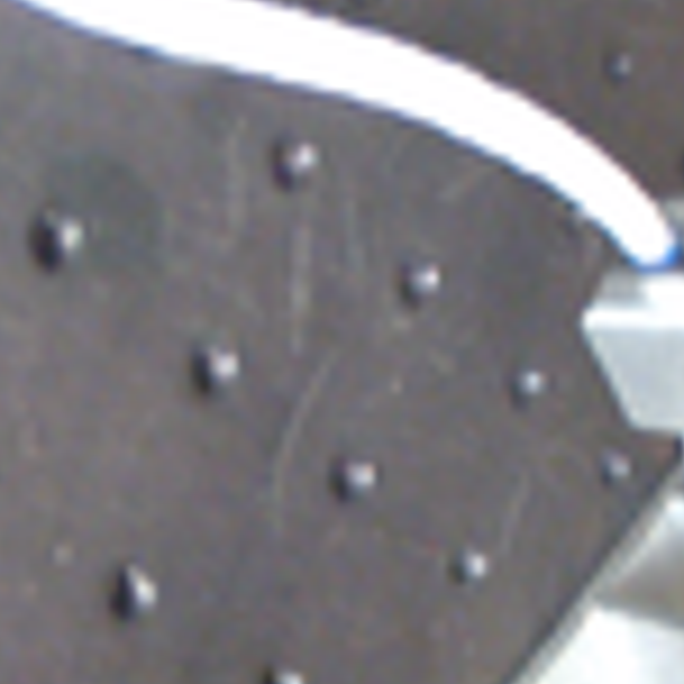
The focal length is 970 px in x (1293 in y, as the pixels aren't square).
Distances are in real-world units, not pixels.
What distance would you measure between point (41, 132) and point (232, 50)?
25mm

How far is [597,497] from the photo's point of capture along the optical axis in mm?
165

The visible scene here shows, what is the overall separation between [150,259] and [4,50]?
0.027m

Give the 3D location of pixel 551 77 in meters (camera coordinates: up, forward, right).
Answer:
(0.034, 0.159, 0.035)

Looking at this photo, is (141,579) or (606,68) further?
(606,68)

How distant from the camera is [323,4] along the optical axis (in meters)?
0.136

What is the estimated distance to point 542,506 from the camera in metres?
0.158

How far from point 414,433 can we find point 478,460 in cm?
1.3

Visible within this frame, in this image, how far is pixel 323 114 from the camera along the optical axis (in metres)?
0.136

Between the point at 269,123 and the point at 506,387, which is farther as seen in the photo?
the point at 506,387

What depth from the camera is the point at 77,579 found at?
11.7 cm

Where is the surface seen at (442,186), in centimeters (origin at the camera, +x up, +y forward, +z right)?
(1.8, 14.7, 1.5)

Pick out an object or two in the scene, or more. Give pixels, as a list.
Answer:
- cable (269, 50)

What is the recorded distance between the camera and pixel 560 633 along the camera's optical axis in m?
0.159

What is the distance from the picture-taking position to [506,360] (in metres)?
0.154

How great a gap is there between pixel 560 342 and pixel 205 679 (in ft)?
0.239

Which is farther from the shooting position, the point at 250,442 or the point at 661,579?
the point at 661,579

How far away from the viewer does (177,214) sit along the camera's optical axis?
0.124 meters
